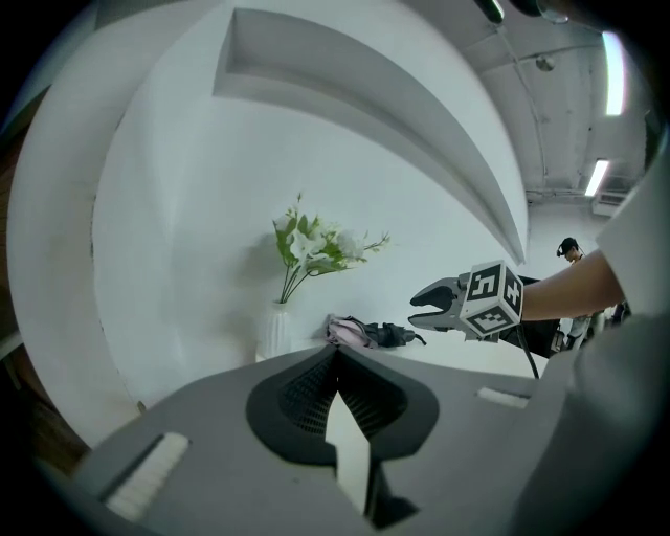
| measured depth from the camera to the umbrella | 36 cm |
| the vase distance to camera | 27 cm |
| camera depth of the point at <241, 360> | 31 cm |
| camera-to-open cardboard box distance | not visible |
